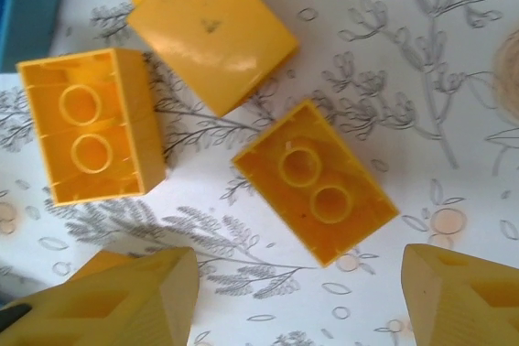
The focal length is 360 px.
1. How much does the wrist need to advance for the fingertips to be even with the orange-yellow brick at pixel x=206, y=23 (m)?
0.03 m forward.
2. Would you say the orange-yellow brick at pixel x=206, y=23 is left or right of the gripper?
From what I can see, left.
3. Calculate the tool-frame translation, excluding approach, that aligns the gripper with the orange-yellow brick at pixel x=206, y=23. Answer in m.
It's 0.03 m left and 0.06 m up.
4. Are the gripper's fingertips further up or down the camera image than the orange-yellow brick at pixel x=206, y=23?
The gripper's fingertips are further down in the camera image.
